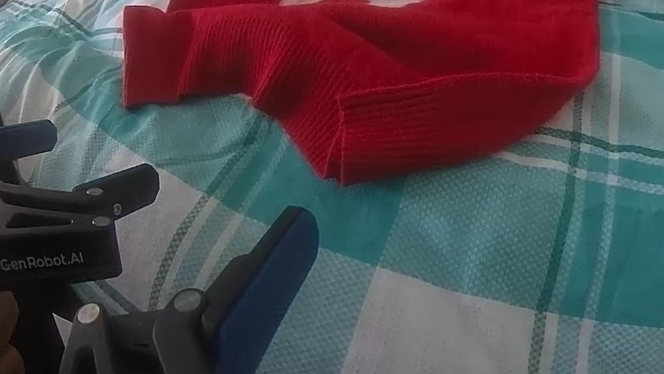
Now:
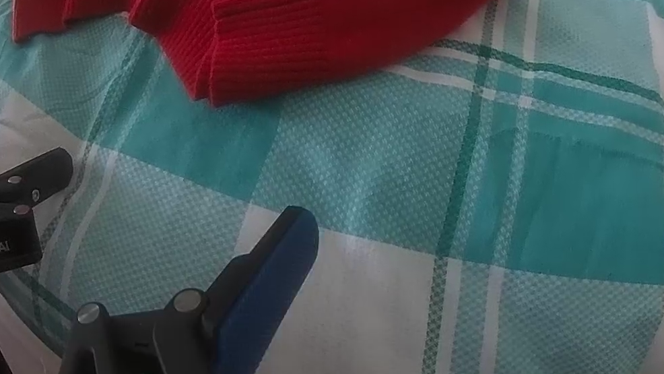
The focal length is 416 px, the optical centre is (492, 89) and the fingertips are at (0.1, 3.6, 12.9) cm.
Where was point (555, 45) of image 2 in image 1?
[636, 127]
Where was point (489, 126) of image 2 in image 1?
[583, 201]
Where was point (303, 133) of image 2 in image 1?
[423, 209]
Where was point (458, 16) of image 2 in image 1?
[553, 107]
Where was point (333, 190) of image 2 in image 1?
[450, 257]
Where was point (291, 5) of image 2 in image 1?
[411, 101]
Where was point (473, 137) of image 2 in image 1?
[569, 211]
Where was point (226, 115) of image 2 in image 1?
[351, 192]
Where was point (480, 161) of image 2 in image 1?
[575, 231]
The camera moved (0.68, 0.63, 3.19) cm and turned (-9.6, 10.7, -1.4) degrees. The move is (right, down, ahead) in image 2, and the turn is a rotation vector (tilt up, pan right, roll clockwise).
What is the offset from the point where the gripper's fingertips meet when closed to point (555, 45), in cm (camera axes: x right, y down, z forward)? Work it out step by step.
Same point in image 1: (636, 127)
Lens distortion: too large to triangulate
Depth ≈ 20.8 cm
Right of the camera = (x - centre x) · depth / focal length = (555 - 492) · 20.8 / 416 = 3.2 cm
Down from the camera = (y - centre y) · depth / focal length = (45 - 89) · 20.8 / 416 = -2.2 cm
From the fingertips = (right, down, depth) - fingertips = (3.2, -2.2, 20.8) - (0.1, 3.6, 12.9) = (3.1, -5.8, 7.9) cm
Is that point where the fingertips would close? no
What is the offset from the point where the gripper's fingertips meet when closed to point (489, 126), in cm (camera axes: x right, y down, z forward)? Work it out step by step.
Same point in image 1: (583, 201)
Lens distortion: too large to triangulate
Depth ≈ 17.5 cm
Right of the camera = (x - centre x) · depth / focal length = (489 - 492) · 17.5 / 416 = -0.1 cm
Down from the camera = (y - centre y) · depth / focal length = (126 - 89) · 17.5 / 416 = 1.6 cm
From the fingertips = (right, down, depth) - fingertips = (-0.1, 1.6, 17.5) - (0.1, 3.6, 12.9) = (-0.2, -2.0, 4.6) cm
Is that point where the fingertips would close? no
